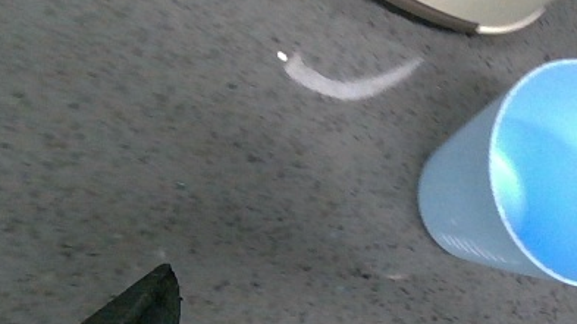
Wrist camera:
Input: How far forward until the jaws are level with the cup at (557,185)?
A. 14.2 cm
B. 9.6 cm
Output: A.
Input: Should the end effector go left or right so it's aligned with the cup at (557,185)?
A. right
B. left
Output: A.
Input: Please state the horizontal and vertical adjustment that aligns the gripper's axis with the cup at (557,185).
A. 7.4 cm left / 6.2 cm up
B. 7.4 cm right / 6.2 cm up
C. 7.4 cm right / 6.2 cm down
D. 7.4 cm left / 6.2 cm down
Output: C.
